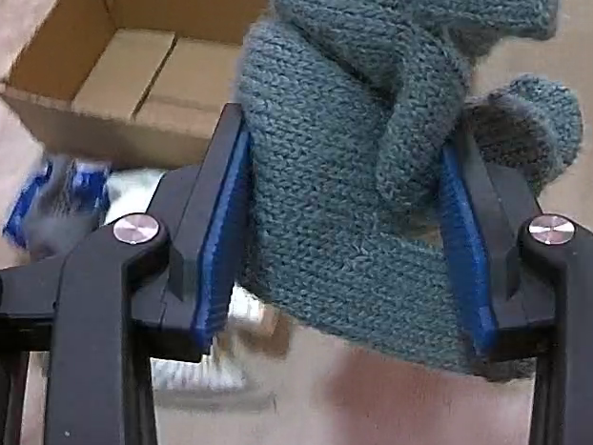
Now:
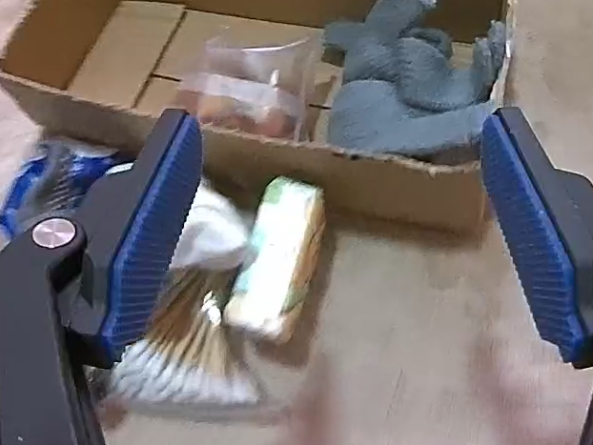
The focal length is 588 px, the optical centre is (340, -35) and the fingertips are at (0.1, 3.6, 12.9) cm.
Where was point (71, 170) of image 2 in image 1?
[72, 182]
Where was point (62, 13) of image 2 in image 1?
[62, 41]
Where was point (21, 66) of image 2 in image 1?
[31, 85]
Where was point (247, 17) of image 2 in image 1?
[232, 44]
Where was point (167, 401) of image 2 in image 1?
[162, 388]
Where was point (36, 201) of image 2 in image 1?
[39, 211]
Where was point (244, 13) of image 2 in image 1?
[230, 40]
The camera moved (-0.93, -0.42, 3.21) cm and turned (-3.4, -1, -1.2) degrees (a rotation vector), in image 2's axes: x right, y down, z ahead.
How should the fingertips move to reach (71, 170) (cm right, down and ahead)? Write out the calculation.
In image 1: (72, 182)
Lens distortion: too large to triangulate
Depth by eye ~ 23.8 cm
Right of the camera ~ -12.4 cm
Down from the camera ~ 9.4 cm
Offset = (right, down, depth) - fingertips = (-12.4, 9.4, 23.8) - (0.1, 3.6, 12.9) = (-12.5, 5.8, 10.9) cm
If I closed now, would that point be between the fingertips? no
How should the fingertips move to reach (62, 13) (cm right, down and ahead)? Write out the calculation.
In image 1: (62, 41)
Lens distortion: too large to triangulate
Depth by eye ~ 32.5 cm
Right of the camera ~ -16.7 cm
Down from the camera ~ 2.9 cm
Offset = (right, down, depth) - fingertips = (-16.7, 2.9, 32.5) - (0.1, 3.6, 12.9) = (-16.8, -0.7, 19.6) cm
If I closed now, would that point be between the fingertips? no
